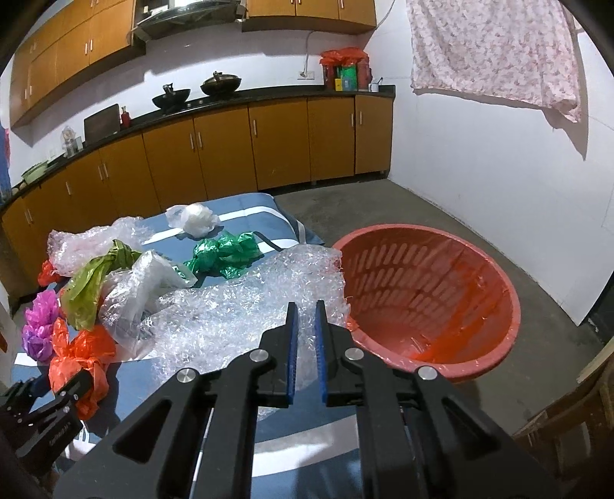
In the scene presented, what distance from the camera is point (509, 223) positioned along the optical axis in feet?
3.157

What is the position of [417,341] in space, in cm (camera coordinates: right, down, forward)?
(23.2, 18.9, 43.0)

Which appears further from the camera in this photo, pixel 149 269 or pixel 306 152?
pixel 306 152

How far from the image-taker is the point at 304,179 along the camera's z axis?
1785mm

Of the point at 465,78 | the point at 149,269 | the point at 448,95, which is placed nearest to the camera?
the point at 149,269

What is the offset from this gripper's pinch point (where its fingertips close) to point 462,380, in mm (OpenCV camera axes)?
(147, 87, 33)

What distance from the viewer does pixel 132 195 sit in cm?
136.8

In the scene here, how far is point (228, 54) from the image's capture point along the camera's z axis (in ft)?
4.745

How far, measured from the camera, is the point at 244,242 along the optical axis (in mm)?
306

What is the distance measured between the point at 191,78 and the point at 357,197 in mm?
1765

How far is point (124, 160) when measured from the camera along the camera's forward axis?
3.972 feet

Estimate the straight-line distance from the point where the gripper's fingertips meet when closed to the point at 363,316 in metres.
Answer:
0.337

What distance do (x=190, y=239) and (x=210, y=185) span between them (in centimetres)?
135.5

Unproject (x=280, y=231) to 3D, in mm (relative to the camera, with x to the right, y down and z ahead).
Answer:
(-42, -30, 383)

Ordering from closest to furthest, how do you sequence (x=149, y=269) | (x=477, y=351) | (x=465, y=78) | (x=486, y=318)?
(x=149, y=269)
(x=477, y=351)
(x=486, y=318)
(x=465, y=78)

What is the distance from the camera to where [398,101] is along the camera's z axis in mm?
1543

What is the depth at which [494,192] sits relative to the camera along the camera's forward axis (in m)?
1.019

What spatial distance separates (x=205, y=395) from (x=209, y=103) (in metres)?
1.715

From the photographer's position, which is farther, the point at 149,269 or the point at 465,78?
the point at 465,78

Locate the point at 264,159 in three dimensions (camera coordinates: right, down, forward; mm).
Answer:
(-297, -651, 1599)

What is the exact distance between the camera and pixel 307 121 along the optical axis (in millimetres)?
1532

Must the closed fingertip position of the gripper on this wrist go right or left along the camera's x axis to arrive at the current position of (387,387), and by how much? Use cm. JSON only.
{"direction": "right", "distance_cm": 2.3}

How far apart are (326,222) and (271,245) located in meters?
1.102

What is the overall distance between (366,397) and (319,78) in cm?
241.9

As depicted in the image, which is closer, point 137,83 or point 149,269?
point 149,269

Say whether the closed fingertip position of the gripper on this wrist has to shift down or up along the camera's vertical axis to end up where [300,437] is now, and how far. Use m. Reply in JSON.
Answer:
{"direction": "down", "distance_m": 0.104}

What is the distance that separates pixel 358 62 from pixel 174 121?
1629mm
